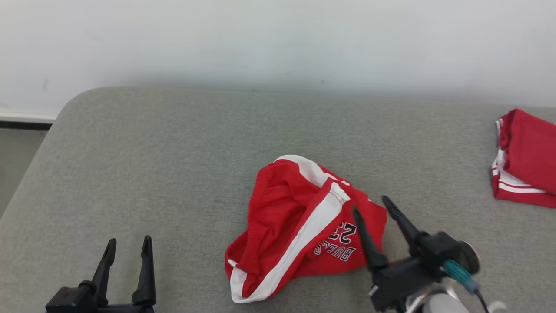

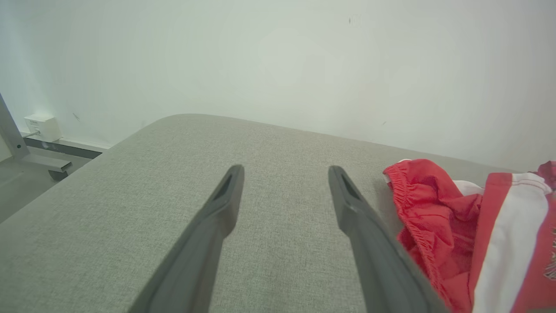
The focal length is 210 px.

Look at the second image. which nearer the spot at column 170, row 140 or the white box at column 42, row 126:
spot at column 170, row 140
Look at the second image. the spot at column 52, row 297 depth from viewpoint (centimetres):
15.3
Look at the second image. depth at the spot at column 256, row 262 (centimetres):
19.7
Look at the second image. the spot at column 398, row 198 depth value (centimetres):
24.6
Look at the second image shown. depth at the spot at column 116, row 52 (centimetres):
60.8
